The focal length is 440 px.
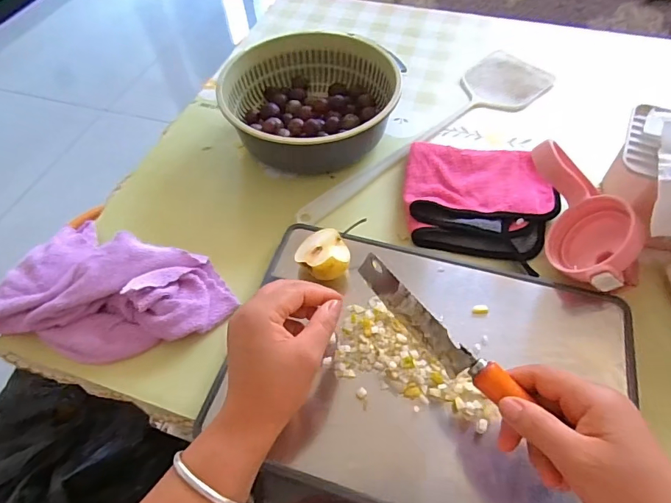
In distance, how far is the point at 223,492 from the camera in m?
0.292

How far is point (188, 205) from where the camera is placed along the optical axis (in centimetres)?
52.8

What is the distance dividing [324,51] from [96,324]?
0.453 meters

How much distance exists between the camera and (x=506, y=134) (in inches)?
23.29

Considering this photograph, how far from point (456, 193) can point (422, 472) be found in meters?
0.296

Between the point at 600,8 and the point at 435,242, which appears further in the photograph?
the point at 600,8

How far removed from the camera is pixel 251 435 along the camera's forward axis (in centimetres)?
30.0

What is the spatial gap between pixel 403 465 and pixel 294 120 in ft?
1.399

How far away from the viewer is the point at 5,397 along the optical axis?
2.148 ft

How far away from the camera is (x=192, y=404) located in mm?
392

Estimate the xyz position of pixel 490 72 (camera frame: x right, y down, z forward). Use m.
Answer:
(0.233, -0.269, 0.655)

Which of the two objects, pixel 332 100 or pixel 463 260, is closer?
pixel 463 260

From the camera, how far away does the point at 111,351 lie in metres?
0.411

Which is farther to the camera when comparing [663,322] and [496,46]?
[496,46]

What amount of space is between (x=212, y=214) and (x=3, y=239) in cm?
103.0

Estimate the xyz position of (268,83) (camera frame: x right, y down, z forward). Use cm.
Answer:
(-9.5, -24.1, 62.4)

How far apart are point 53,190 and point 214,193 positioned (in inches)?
42.02

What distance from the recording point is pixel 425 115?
61.9 centimetres

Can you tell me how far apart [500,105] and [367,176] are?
0.771ft

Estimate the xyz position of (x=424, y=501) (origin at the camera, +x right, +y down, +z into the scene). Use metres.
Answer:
(0.079, 0.222, 0.387)

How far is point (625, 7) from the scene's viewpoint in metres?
0.997

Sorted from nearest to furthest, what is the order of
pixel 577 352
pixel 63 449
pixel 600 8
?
pixel 577 352 < pixel 63 449 < pixel 600 8

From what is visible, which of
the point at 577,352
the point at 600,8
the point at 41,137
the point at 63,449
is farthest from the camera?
the point at 41,137
